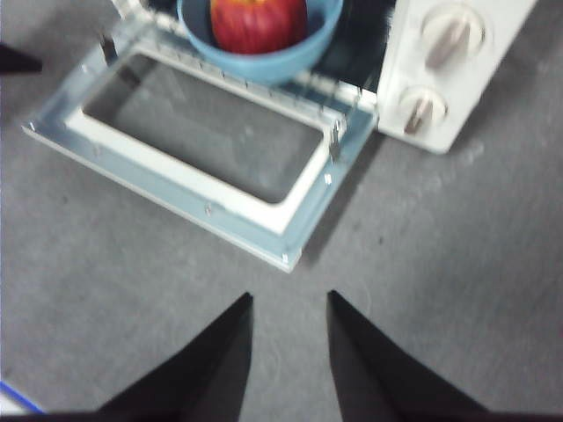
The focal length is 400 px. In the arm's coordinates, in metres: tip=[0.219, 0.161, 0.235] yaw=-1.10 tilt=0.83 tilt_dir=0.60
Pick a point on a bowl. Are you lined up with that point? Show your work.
Bowl: pixel (294, 61)
Going straight down, the gripper lands at: (321, 364)
Gap right in the picture ≈ -0.009 m
Gap up in the picture ≈ 0.189 m
Picture right, in the arm's axes = (cos(yaw), sin(yaw)) = (cos(-1.10), sin(-1.10)) = (0.454, -0.891)
Picture up, in the arm's axes = (-sin(yaw), cos(yaw)) = (0.891, 0.454)
Move = gap right * picture right + gap up * picture up = -0.009 * (0.454, -0.891) + 0.189 * (0.891, 0.454) = (0.164, 0.094) m
Goal = tip + move = (0.219, 0.161) + (0.164, 0.094) = (0.383, 0.255) m
Distance to move = sqrt(0.164^2 + 0.094^2) = 0.189 m
Lined up (within 0.02 m)? 0.189 >= 0.02, so no
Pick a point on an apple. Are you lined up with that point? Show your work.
Apple: pixel (257, 23)
Going straight down, the gripper lands at: (321, 364)
Gap right in the picture ≈ -0.033 m
Gap up in the picture ≈ 0.207 m
Picture right, in the arm's axes = (cos(yaw), sin(yaw)) = (cos(-1.10), sin(-1.10)) = (0.454, -0.891)
Picture up, in the arm's axes = (-sin(yaw), cos(yaw)) = (0.891, 0.454)
Move = gap right * picture right + gap up * picture up = -0.033 * (0.454, -0.891) + 0.207 * (0.891, 0.454) = (0.169, 0.123) m
Goal = tip + move = (0.219, 0.161) + (0.169, 0.123) = (0.388, 0.284) m
Distance to move = sqrt(0.169^2 + 0.123^2) = 0.209 m
Lined up (within 0.02 m)? 0.209 >= 0.02, so no
